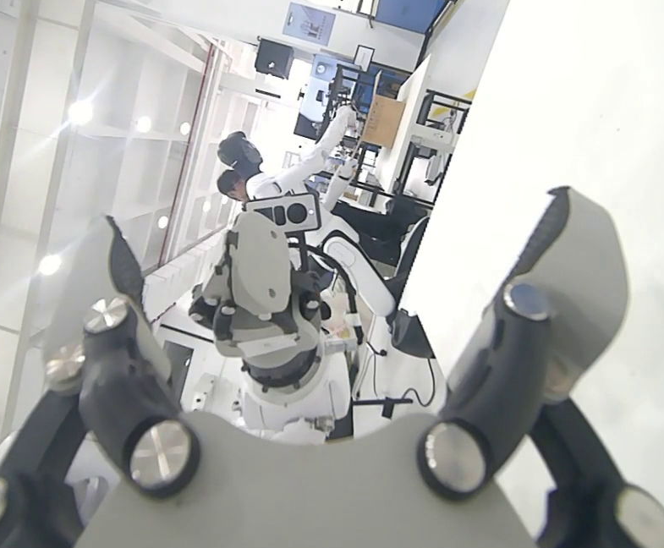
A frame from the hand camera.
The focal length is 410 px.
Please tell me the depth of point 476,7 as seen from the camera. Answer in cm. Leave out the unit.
271.5
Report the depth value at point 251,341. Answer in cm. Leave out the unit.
26.3
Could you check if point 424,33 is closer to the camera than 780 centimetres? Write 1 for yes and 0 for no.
1
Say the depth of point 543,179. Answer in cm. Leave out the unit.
33.5
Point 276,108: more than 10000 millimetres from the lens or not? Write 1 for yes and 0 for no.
0
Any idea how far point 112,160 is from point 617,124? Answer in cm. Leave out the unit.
521.9
